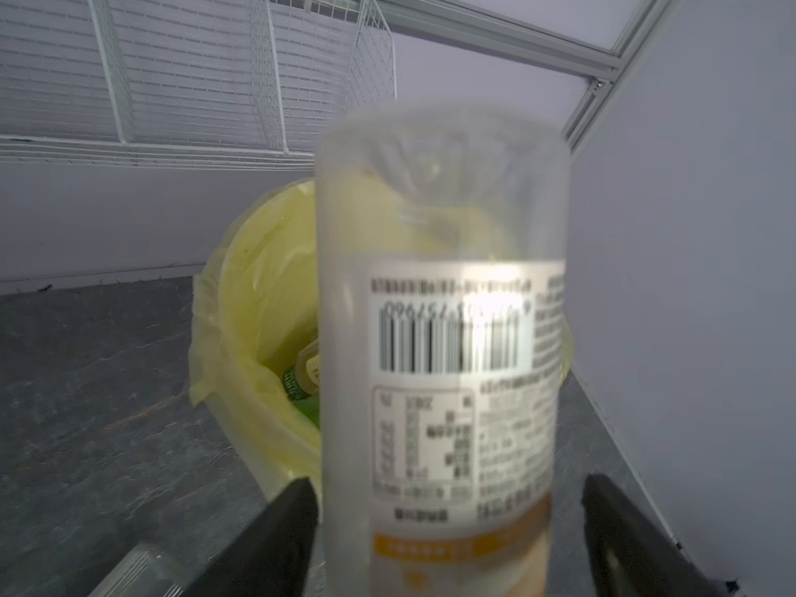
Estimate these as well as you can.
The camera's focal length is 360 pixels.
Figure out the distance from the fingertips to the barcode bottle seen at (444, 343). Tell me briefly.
Estimated at 5.0cm.

